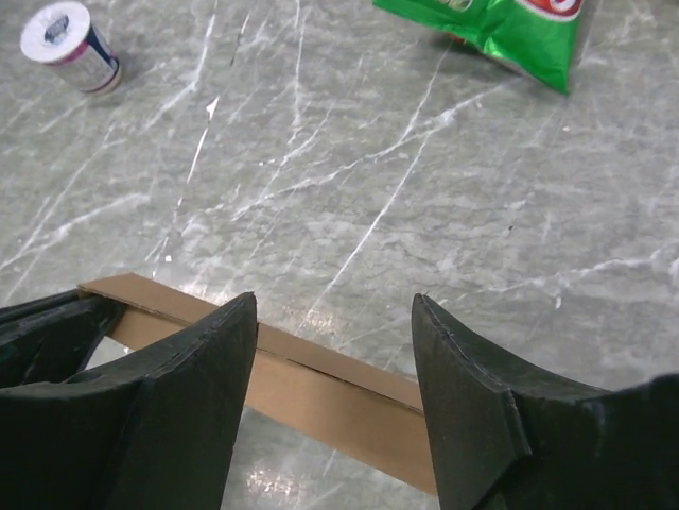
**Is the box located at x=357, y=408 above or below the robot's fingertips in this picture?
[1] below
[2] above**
1

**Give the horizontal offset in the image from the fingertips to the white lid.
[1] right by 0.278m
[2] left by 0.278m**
2

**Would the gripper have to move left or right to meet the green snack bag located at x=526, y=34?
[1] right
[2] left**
1

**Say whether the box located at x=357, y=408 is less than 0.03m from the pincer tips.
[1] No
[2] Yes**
1

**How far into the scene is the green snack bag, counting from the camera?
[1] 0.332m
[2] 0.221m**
1

